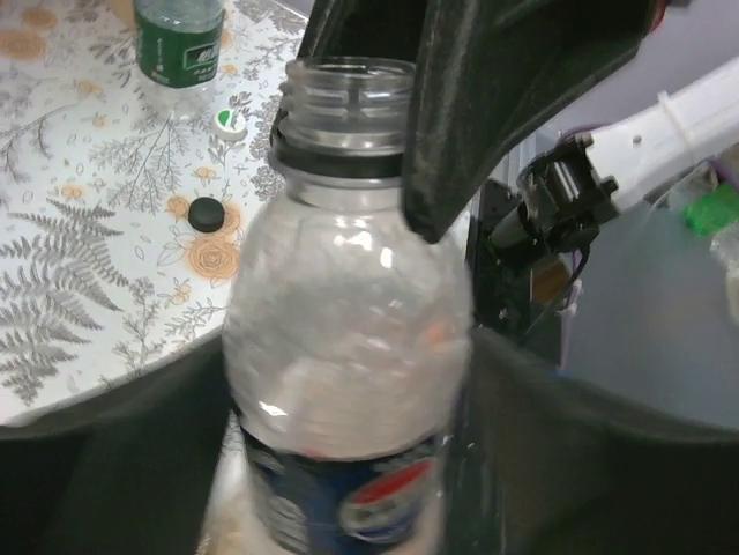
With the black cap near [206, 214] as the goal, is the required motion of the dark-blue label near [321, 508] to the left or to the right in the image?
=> left
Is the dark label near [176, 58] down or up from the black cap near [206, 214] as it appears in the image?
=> up
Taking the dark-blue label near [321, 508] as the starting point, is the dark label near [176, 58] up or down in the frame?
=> up
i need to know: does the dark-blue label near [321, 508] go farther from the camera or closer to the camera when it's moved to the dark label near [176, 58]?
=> farther
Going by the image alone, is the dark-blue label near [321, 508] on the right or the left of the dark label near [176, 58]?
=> right
